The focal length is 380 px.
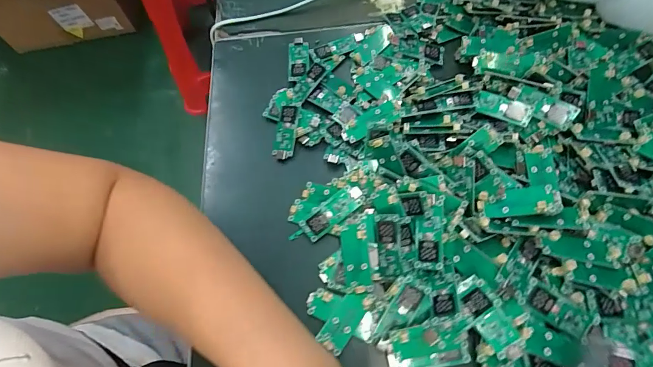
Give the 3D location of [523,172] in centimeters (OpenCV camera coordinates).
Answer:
(14.0, -0.8, 26.9)

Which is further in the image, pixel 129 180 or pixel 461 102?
pixel 461 102

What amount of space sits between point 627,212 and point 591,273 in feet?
0.176

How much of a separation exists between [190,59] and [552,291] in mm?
1102

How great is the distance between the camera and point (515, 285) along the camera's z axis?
0.239 m

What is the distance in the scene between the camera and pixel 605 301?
0.240 metres

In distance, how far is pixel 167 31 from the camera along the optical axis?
102.7cm

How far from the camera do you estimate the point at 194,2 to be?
4.255 feet

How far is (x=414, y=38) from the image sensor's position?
34.0 centimetres

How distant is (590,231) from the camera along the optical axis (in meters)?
0.257

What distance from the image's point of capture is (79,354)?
0.290m

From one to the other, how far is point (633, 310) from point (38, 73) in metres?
1.825

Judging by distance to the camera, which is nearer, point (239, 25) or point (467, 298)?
point (467, 298)

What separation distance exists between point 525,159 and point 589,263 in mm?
79

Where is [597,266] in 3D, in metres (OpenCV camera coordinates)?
(0.175, 0.053, 0.244)

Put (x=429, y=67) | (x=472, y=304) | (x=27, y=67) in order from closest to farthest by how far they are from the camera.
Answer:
1. (x=472, y=304)
2. (x=429, y=67)
3. (x=27, y=67)

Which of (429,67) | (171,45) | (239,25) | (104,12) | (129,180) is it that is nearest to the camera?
(129,180)

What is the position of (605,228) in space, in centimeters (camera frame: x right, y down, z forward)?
(19.1, 3.0, 25.8)

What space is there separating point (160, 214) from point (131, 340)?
0.202 metres

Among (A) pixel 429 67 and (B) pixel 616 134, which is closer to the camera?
(B) pixel 616 134

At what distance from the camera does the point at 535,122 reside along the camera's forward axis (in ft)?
0.978

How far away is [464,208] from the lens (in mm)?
265

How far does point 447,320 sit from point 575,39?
0.268 metres
